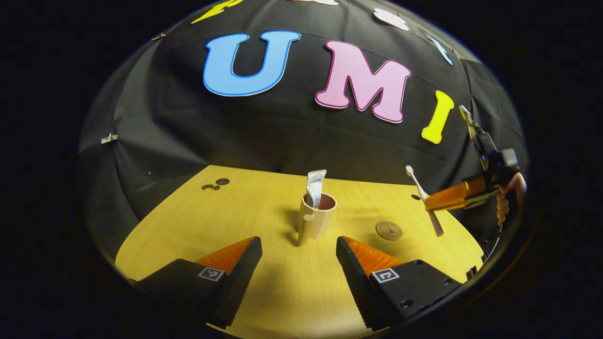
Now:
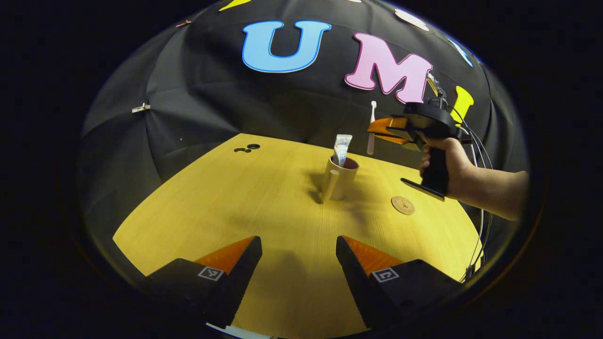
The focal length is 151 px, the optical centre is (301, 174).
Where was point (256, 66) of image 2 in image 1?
[218, 90]
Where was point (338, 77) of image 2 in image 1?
[308, 96]
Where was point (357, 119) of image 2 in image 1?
[331, 142]
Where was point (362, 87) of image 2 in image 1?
[335, 105]
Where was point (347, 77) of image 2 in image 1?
[318, 95]
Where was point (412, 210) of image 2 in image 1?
[400, 234]
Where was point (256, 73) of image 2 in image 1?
[218, 97]
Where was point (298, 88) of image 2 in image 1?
[265, 113]
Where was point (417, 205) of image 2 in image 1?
[404, 227]
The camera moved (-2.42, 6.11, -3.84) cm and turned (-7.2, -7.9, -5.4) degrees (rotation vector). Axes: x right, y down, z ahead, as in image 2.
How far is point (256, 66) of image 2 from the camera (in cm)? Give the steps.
Match in image 1: (218, 90)
Lens distortion: too large to triangulate
Depth ≈ 39.5 cm
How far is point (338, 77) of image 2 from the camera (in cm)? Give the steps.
Match in image 1: (308, 96)
Lens distortion: too large to triangulate
Depth ≈ 41.2 cm
